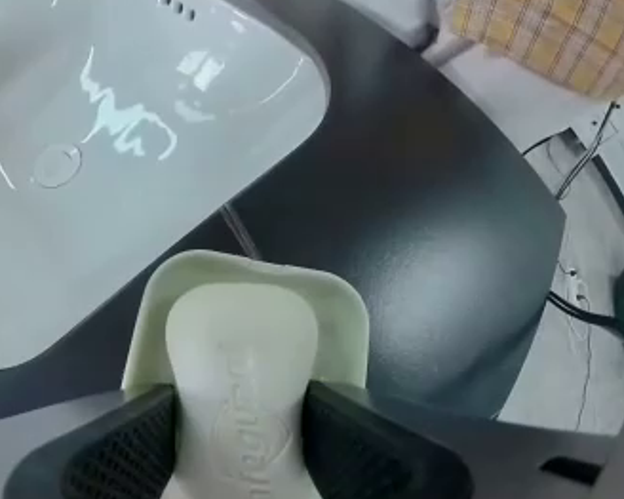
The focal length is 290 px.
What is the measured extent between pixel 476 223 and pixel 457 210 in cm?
1.8

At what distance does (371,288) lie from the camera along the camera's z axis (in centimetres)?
15.8

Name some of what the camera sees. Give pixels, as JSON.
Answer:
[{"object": "soap", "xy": [236, 418]}, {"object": "sink", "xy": [10, 84]}]

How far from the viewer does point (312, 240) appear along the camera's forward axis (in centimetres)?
15.6

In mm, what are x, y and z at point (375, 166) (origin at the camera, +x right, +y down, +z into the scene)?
(42, -53, 186)

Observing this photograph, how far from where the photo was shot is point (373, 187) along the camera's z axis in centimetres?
18.0

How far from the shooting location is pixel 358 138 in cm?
18.9

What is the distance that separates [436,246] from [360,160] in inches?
2.81

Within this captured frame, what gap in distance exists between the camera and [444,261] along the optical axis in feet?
0.588

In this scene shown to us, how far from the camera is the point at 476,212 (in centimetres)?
20.1

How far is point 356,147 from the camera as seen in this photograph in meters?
0.186

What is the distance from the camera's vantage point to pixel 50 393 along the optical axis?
89mm

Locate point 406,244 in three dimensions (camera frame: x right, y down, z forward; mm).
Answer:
(56, -3, 174)
